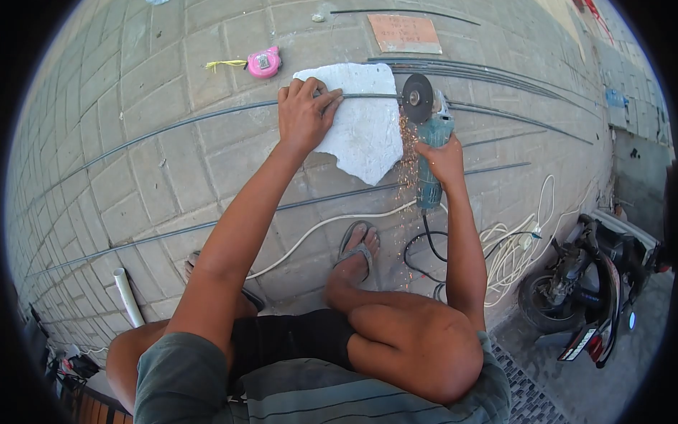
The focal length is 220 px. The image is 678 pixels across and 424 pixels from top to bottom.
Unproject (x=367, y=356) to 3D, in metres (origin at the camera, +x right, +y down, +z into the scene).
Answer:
(0.035, 0.180, 0.232)

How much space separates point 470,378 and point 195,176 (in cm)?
59.9

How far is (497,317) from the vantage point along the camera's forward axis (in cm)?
108.0

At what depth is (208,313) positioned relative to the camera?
7.73 inches

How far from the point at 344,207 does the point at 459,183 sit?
277mm

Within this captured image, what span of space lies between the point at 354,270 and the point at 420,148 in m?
0.314

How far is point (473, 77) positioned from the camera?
1.655 ft

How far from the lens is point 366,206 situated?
0.547 meters

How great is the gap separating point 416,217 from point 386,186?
13.5 cm

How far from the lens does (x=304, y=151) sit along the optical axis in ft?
1.183

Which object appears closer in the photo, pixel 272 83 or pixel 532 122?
pixel 272 83

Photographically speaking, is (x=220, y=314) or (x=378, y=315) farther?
(x=378, y=315)

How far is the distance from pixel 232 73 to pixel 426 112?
412mm

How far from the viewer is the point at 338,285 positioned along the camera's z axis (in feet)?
1.642

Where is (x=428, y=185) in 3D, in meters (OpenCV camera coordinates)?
(0.181, -0.053, 0.423)

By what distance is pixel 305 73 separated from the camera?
0.352m

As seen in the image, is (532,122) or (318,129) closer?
(318,129)

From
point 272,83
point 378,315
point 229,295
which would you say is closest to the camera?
point 229,295

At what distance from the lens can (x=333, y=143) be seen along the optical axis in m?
0.407

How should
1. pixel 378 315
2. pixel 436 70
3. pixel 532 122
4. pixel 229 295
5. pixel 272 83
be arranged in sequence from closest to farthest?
pixel 229 295 < pixel 378 315 < pixel 272 83 < pixel 436 70 < pixel 532 122

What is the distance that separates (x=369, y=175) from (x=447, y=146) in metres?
0.168

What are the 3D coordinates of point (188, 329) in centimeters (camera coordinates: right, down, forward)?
(-16.7, 12.7, 17.6)

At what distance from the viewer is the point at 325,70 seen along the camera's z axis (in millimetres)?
359
